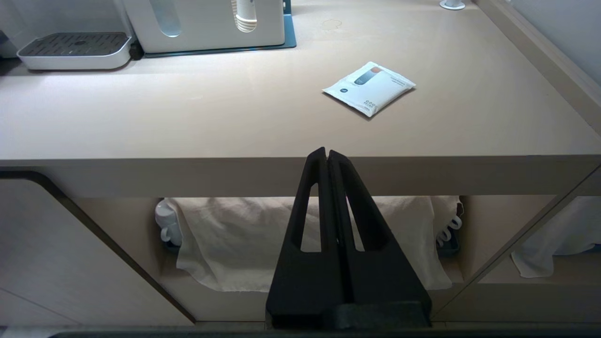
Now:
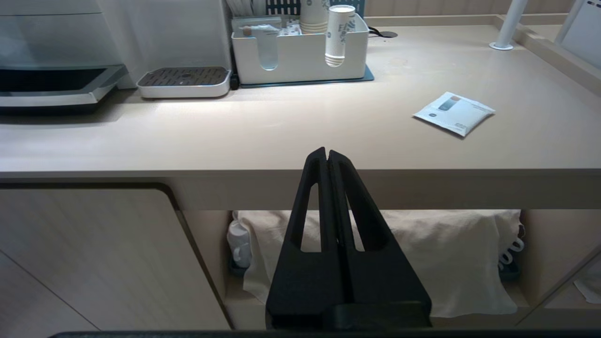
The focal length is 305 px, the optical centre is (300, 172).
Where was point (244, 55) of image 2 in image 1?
[140, 19]
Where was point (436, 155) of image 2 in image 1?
[332, 140]
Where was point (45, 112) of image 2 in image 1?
out of view
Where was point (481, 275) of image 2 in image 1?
[416, 253]
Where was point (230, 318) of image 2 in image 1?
[171, 295]
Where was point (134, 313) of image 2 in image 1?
[69, 292]
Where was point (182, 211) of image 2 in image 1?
[70, 198]
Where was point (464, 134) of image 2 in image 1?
[371, 114]
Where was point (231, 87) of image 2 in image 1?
[132, 57]
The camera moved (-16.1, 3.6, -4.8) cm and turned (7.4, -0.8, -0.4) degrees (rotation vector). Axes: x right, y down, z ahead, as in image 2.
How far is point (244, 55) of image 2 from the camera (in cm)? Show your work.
Same point in image 1: (140, 19)
Lens distortion: small
Corrected for the turn = (140, 19) rotated by (-7.4, 0.8, 0.4) degrees = (155, 65)
Disparity in x = 155 - 244 = -89 px
Pixels from centre = 155 - 300 = -145 px
Depth = (focal length * move right - pixels from centre * move ahead) / disparity = (305 * (-16.1) - (-145) * (-4.8)) / (-89) = (-4910.5 - 696) / (-89) = -5606.5 / (-89) = 63.0 cm
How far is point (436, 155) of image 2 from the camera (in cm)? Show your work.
Same point in image 1: (332, 140)
Lens distortion: small
Corrected for the turn = (332, 140) rotated by (-7.4, 0.8, 0.4) degrees = (336, 180)
Disparity in x = 336 - 436 = -100 px
Pixels from centre = 336 - 300 = 36 px
Depth = (focal length * move right - pixels from centre * move ahead) / disparity = (305 * (-16.1) - 36 * (-4.8)) / (-100) = (-4910.5 - (-172.8)) / (-100) = -4737.7 / (-100) = 47.4 cm
